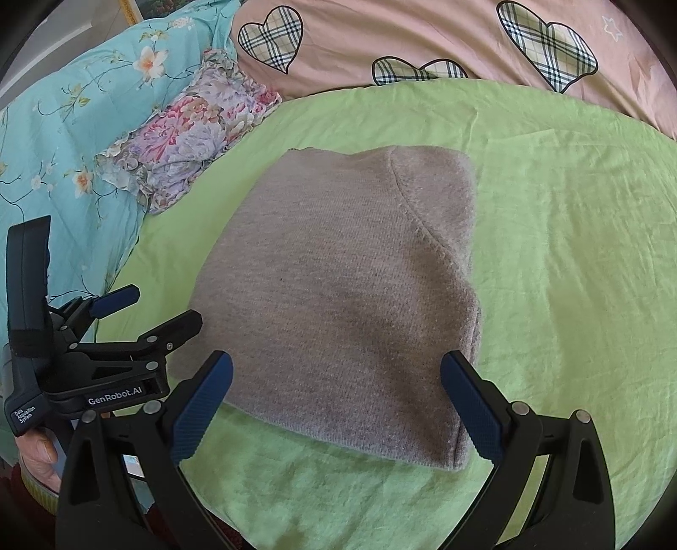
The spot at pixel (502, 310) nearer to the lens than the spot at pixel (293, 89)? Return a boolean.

True

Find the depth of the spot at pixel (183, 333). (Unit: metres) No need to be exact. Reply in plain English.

It's 0.15 metres away.

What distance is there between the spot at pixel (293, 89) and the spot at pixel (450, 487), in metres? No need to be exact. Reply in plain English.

The distance is about 0.74 metres.

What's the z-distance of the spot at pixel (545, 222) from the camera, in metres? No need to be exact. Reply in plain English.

I'd say 0.20 metres.

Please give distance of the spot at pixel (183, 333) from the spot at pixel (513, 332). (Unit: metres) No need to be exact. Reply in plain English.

Around 0.23 metres, point to point.

